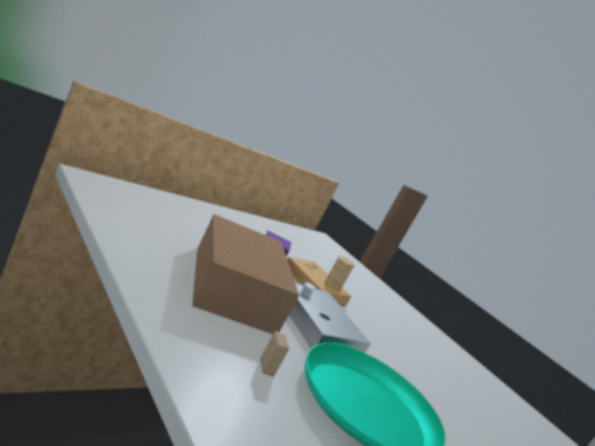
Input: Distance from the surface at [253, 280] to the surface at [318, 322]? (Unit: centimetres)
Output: 15.6 centimeters
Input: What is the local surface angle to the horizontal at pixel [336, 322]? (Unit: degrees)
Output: 0°
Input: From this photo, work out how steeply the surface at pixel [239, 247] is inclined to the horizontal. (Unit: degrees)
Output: 0°
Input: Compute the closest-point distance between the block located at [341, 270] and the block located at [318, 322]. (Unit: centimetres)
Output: 1.3 centimeters
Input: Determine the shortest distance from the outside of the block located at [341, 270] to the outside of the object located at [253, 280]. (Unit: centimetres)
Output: 9.4 centimeters
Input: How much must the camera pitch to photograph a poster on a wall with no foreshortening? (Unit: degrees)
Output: 13°
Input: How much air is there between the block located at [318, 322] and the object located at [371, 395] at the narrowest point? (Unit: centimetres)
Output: 0.8 centimeters
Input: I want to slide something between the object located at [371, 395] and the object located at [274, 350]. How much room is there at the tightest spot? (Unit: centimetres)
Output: 4.0 centimeters
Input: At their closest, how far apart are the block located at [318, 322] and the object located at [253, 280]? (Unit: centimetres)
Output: 2.0 centimeters
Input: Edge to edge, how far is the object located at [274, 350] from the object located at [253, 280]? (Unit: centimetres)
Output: 8.4 centimeters
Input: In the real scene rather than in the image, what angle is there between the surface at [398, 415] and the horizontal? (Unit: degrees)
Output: 0°
